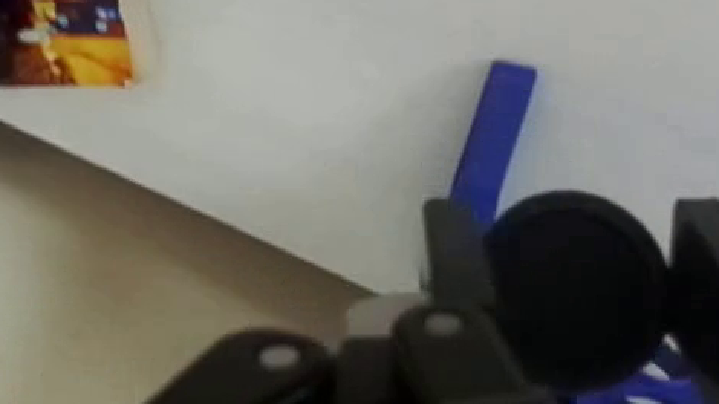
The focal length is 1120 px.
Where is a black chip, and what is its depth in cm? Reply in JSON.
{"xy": [575, 308], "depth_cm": 17.0}
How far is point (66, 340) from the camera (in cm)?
41.0
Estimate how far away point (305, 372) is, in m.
0.115
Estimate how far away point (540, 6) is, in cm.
35.1
